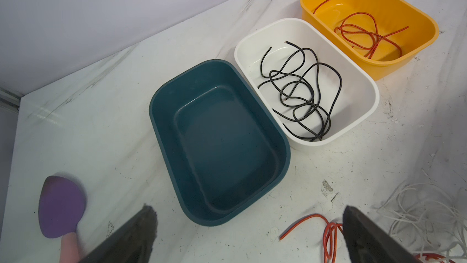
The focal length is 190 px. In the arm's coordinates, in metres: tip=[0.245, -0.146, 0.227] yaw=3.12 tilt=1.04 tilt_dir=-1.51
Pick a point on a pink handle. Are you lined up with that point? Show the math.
Pink handle: at (69, 257)
Going straight down, the gripper lands at: (269, 232)
Offset right in the picture ~ -0.288 m
Offset up in the picture ~ -0.027 m
Picture right, in the arm's axes = (cos(yaw), sin(yaw)) = (cos(3.12), sin(3.12)) = (-1.000, 0.022)
Picture up, in the arm's axes = (-sin(yaw), cos(yaw)) = (-0.022, -1.000)
Move = offset right * picture right + offset up * picture up = -0.288 * (-1.000, 0.022) + (-0.027) * (-0.022, -1.000) = (0.289, 0.021) m
Target = tip + move = (0.245, -0.146) + (0.289, 0.021) = (0.534, -0.125) m
Length of the move = sqrt(0.289**2 + 0.021**2) = 0.290 m
Lined up (within 0.02 m)? 0.290 >= 0.02, so no
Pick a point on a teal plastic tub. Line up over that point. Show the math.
Teal plastic tub: at (223, 144)
Going straight down, the gripper lands at: (269, 232)
Offset right in the picture ~ -0.074 m
Offset up in the picture ~ 0.126 m
Picture right, in the arm's axes = (cos(yaw), sin(yaw)) = (cos(3.12), sin(3.12)) = (-1.000, 0.022)
Picture up, in the arm's axes = (-sin(yaw), cos(yaw)) = (-0.022, -1.000)
Move = offset right * picture right + offset up * picture up = -0.074 * (-1.000, 0.022) + 0.126 * (-0.022, -1.000) = (0.071, -0.128) m
Target = tip + move = (0.245, -0.146) + (0.071, -0.128) = (0.316, -0.274) m
Length of the move = sqrt(0.071**2 + (-0.128)**2) = 0.146 m
Lined up to begin with (within 0.02 m)? 0.146 >= 0.02, so no
